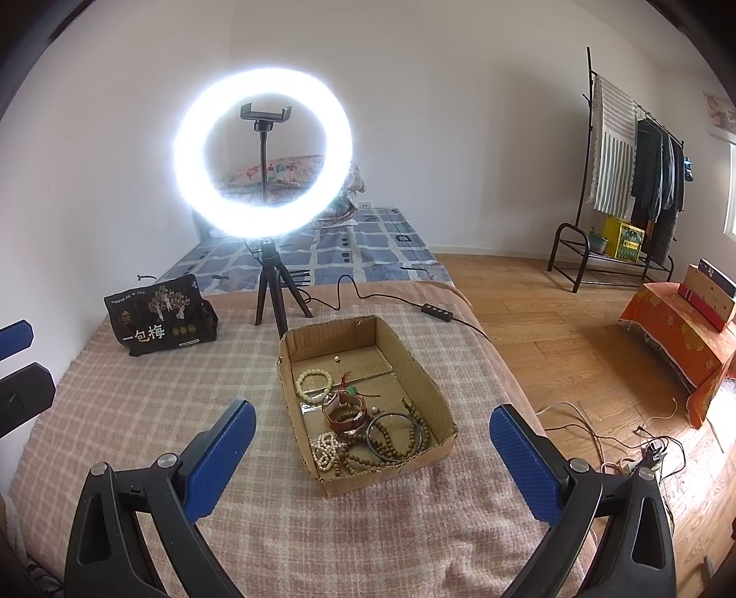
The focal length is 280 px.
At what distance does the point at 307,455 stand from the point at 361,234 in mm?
977

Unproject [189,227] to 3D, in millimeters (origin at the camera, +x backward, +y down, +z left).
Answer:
(-1033, -416, 808)

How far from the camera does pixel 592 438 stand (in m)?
0.624

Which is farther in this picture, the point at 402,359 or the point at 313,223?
the point at 313,223

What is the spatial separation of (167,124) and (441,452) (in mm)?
1326

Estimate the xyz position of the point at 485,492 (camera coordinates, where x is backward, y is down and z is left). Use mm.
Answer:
(-272, 206, -138)

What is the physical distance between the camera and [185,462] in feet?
0.202

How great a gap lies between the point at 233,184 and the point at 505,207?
165.5cm

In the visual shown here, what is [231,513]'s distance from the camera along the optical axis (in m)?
0.241

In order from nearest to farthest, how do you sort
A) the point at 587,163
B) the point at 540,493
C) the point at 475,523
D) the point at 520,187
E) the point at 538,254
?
the point at 540,493, the point at 475,523, the point at 587,163, the point at 520,187, the point at 538,254

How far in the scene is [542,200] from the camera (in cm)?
162.3

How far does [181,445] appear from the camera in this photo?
307 millimetres

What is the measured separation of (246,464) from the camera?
0.300 m

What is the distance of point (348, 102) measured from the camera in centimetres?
126.8

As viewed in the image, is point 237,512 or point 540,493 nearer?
point 540,493

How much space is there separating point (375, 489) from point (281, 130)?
5.602 ft

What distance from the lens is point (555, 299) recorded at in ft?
4.428

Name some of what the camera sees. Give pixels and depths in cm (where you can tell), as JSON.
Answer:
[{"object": "cream bead bracelet", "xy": [314, 385]}, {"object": "white pearl string", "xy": [325, 449]}, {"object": "shallow brown cardboard tray", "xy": [432, 391], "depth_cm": 34.5}, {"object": "black tripod", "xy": [263, 153], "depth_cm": 33.3}, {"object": "reddish-brown bangle", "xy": [347, 410]}, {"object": "black printed pouch", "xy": [158, 317], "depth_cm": 44.6}]
